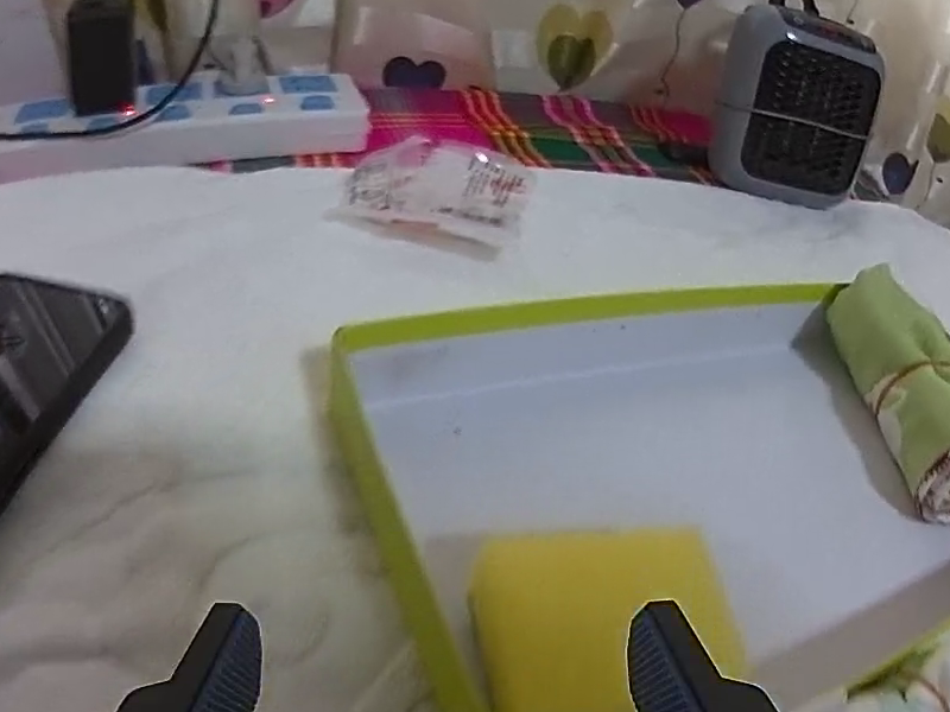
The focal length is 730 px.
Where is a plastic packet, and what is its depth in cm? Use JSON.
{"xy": [426, 185], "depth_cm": 33.0}
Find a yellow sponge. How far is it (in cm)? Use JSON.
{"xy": [551, 603], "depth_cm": 16.3}
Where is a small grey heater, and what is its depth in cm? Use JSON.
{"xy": [802, 77], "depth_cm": 38.7}
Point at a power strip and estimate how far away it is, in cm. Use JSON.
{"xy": [301, 115], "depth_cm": 38.1}
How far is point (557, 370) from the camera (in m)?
0.259
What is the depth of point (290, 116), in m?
0.379
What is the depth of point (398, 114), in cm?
45.7
